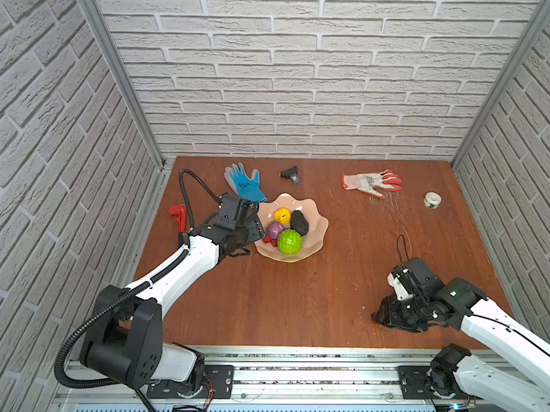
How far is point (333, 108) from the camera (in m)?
1.107
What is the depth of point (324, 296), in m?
0.898
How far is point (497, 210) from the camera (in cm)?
103.5
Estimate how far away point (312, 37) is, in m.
0.908
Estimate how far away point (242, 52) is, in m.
0.944
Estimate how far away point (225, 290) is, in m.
0.907
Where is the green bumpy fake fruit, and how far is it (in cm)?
(290, 241), 92.3 cm
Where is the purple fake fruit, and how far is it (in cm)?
(275, 228), 98.1 cm
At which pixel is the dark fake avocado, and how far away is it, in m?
(298, 223), 0.988 m
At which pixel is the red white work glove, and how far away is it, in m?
(372, 182), 1.181 m
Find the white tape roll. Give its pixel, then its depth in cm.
(431, 200), 110.6 cm
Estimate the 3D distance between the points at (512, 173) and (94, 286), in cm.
128.7
